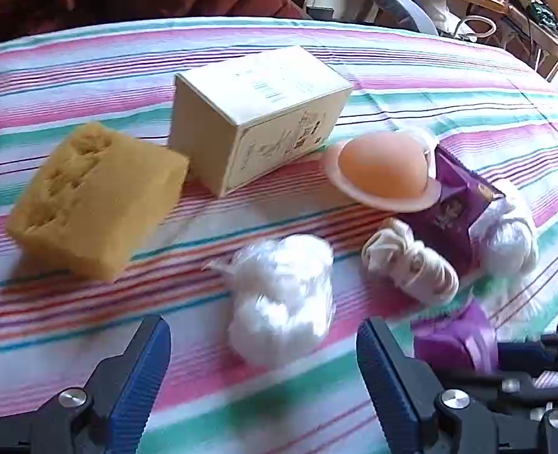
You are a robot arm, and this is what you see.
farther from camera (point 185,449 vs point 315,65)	point 315,65
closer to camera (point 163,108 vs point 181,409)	point 181,409
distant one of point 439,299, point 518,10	point 518,10
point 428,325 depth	14.8 centimetres
